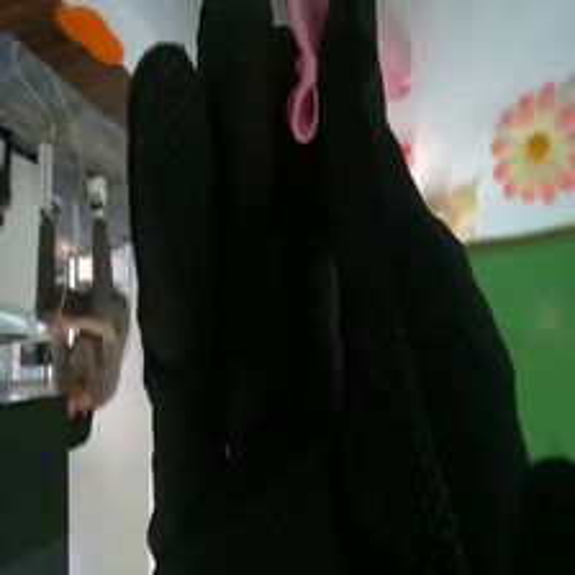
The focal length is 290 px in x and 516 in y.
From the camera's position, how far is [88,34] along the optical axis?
0.10 metres

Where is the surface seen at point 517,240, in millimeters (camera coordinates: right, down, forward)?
(256, -29, 324)

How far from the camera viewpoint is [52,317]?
1.87m

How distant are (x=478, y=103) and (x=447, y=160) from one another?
1.56 inches

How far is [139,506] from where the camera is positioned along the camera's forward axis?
98.60 inches

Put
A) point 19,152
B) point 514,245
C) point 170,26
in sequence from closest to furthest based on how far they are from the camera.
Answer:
point 170,26, point 514,245, point 19,152

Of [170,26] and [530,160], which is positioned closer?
[170,26]

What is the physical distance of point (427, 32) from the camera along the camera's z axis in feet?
0.37

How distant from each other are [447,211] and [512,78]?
95mm

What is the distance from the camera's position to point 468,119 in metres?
0.15

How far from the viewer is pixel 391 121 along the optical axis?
0.507ft

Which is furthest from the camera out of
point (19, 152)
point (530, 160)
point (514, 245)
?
point (19, 152)

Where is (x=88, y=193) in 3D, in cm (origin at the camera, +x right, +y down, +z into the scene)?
(-138.5, -35.4, 197.4)

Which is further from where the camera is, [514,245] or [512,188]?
[514,245]

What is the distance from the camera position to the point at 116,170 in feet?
6.16

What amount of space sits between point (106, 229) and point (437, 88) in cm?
240.2

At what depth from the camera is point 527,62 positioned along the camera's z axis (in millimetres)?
126

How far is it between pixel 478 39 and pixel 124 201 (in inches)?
97.87

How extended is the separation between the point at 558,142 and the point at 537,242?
0.24m

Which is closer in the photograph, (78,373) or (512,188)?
(512,188)

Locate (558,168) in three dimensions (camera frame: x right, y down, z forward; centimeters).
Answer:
(13.6, -3.4, 14.6)

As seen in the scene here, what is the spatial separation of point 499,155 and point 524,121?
0.01 meters

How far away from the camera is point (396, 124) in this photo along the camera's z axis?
156mm
